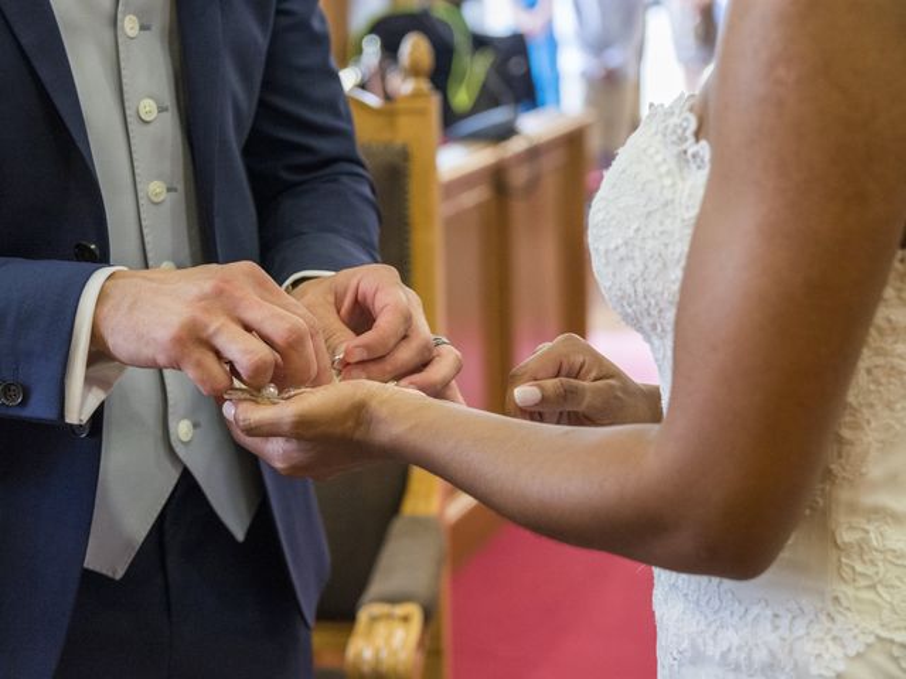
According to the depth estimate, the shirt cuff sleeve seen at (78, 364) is 1.34 m from the camera.
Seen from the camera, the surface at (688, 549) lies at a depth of 1.16 m.
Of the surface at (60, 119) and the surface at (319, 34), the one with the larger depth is the surface at (319, 34).
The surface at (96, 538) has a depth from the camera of 1.44 m.
